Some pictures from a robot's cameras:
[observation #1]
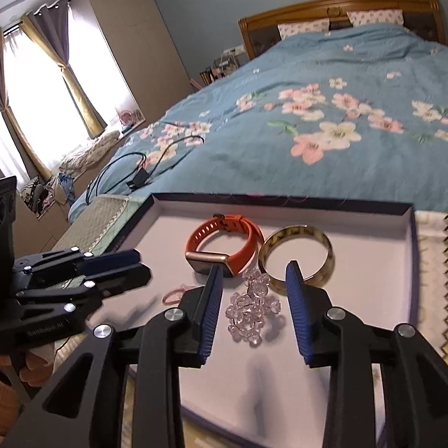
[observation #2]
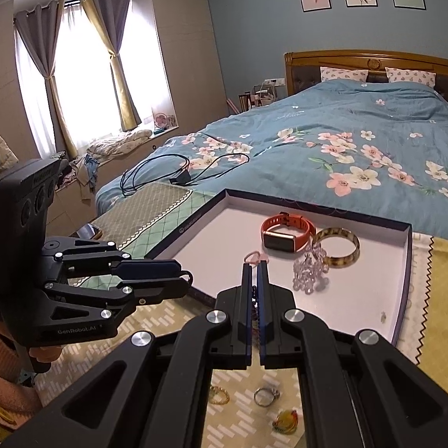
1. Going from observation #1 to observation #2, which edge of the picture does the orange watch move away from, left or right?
left
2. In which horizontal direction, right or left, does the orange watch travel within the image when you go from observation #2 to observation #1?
left
